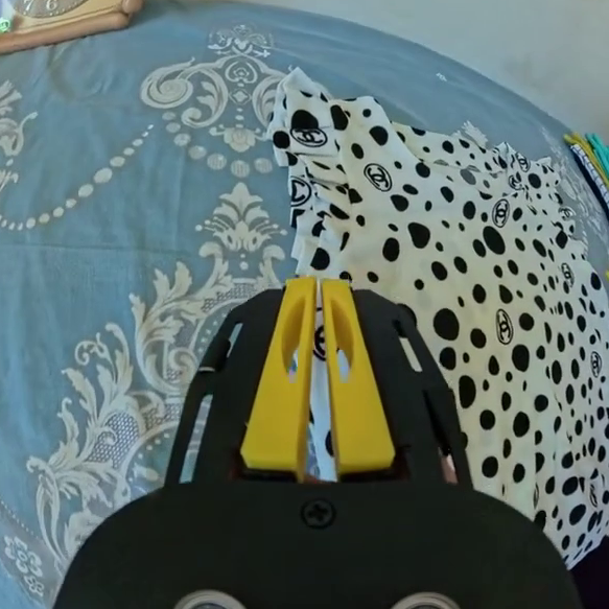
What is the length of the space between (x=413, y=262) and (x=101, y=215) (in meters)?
0.34

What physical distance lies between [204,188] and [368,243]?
0.18 metres

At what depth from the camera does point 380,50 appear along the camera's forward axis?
472mm

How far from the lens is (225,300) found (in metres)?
0.26

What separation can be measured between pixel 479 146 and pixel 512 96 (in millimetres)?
499

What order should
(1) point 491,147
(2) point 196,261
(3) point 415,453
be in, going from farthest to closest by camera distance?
(1) point 491,147 → (2) point 196,261 → (3) point 415,453

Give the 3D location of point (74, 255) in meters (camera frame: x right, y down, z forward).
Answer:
(-0.223, -0.045, 0.231)

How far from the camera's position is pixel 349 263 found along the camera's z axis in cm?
28.1

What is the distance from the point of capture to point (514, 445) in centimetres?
27.8

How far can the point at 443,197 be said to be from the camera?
0.35m

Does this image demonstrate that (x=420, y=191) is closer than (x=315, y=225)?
No

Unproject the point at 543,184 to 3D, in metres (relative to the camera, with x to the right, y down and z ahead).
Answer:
(0.488, -0.242, 0.441)

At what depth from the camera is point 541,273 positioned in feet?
1.21

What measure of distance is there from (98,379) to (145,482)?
92mm

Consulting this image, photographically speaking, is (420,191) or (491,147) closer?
(420,191)

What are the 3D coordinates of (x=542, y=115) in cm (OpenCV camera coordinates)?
(82.4, -65.2, 66.7)

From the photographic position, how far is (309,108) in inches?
11.73

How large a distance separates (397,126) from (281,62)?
22.3cm

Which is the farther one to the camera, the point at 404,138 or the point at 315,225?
the point at 404,138

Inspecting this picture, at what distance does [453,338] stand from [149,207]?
1.145ft

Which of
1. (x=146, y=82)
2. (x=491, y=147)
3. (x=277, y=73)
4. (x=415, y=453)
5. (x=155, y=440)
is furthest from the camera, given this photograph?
(x=491, y=147)

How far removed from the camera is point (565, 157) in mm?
608

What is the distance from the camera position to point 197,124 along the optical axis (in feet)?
1.00
